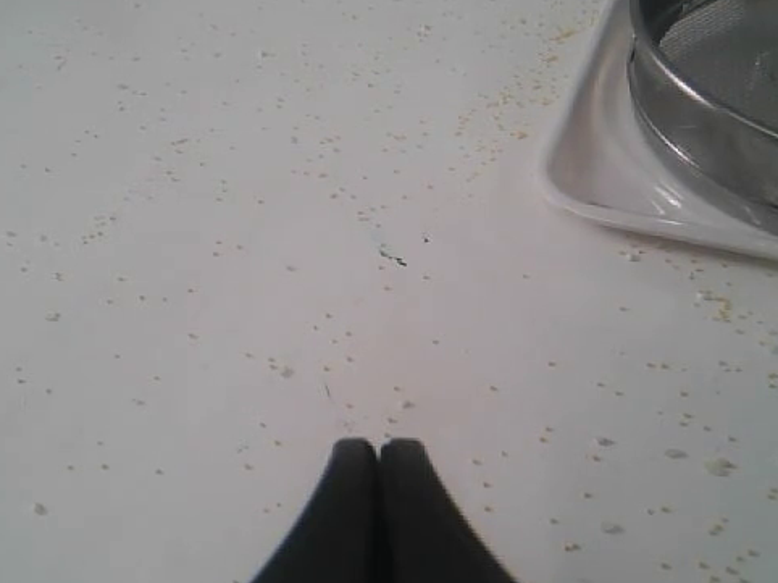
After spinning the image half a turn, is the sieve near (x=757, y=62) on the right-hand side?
No

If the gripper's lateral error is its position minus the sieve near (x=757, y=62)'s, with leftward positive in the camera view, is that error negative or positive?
Positive

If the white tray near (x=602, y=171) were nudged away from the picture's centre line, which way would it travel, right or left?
Right

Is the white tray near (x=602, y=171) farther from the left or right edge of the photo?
Left

